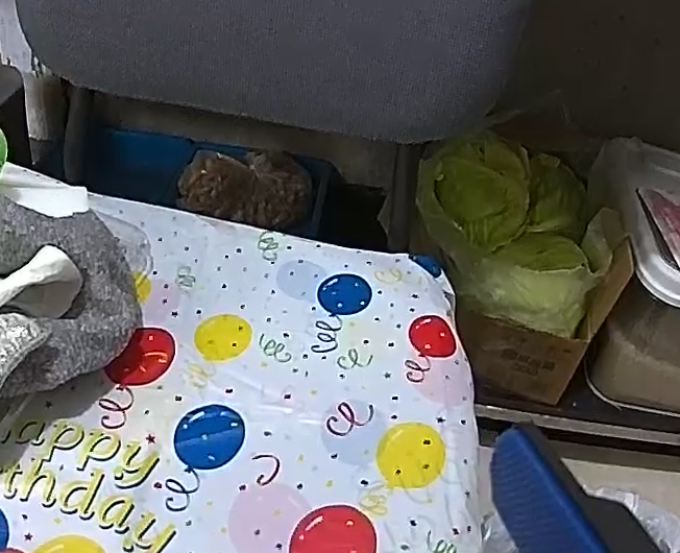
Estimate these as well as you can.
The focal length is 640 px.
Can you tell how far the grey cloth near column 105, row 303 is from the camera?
34.7cm
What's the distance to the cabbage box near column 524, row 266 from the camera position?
78.5cm
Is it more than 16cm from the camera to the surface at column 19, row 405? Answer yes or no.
Yes
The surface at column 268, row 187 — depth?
101.0cm
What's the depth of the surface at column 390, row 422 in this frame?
36.5cm
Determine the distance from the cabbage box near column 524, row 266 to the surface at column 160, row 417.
55.8cm
